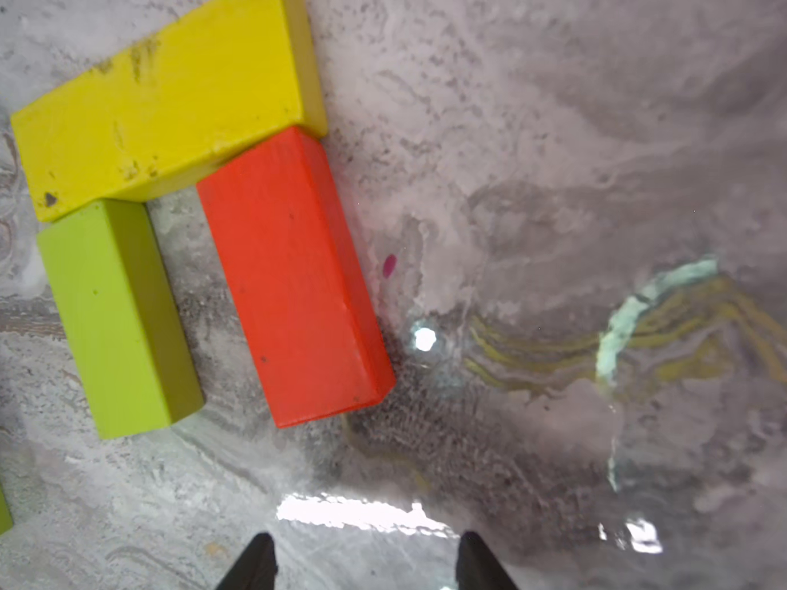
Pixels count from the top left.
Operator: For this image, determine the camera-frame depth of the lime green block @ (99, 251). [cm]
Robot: It's about 10.5cm away.
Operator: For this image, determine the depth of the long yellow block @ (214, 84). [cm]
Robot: It's about 8.6cm away.
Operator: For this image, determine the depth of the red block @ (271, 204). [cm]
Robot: It's about 8.6cm away.
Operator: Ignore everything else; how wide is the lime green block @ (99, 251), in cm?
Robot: That'd be about 3.3cm.
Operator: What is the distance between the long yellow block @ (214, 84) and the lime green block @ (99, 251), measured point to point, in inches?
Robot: 2.1in
